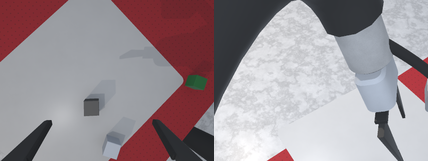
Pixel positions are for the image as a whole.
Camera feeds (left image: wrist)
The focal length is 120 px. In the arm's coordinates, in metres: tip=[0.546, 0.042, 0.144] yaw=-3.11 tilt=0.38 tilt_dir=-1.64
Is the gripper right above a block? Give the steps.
Block: at (91, 107)
Going straight down, the gripper lands at: (100, 94)
Gap right in the picture ≈ -0.019 m
Gap up in the picture ≈ -0.022 m
Picture right, in the arm's axes = (cos(yaw), sin(yaw)) = (cos(-3.11), sin(-3.11)) = (-1.000, -0.032)
Picture up, in the arm's axes = (-sin(yaw), cos(yaw)) = (0.032, -1.000)
Move = gap right × picture right + gap up × picture up = -0.019 × (-1.000, -0.032) + (-0.022) × (0.032, -1.000) = (0.018, 0.023) m
Target = tip + move = (0.546, 0.042) + (0.018, 0.023) = (0.564, 0.065) m
Length of the move = √(0.018² + 0.023²) = 0.029 m
Lined up (within 0.02 m)? 0.029 ≥ 0.02, so no
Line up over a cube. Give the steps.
Cube: at (196, 82)
Going straight down, the gripper lands at: (100, 94)
Gap right in the picture ≈ 0.223 m
Gap up in the picture ≈ 0.030 m
Picture right, in the arm's axes = (cos(yaw), sin(yaw)) = (cos(-3.11), sin(-3.11)) = (-1.000, -0.032)
Picture up, in the arm's axes = (-sin(yaw), cos(yaw)) = (0.032, -1.000)
Move = gap right × picture right + gap up × picture up = 0.223 × (-1.000, -0.032) + 0.030 × (0.032, -1.000) = (-0.222, -0.037) m
Target = tip + move = (0.546, 0.042) + (-0.222, -0.037) = (0.324, 0.005) m
Length of the move = √((-0.222)² + (-0.037)²) = 0.225 m
Lined up before the move (within 0.02 m)? 0.225 ≥ 0.02, so no
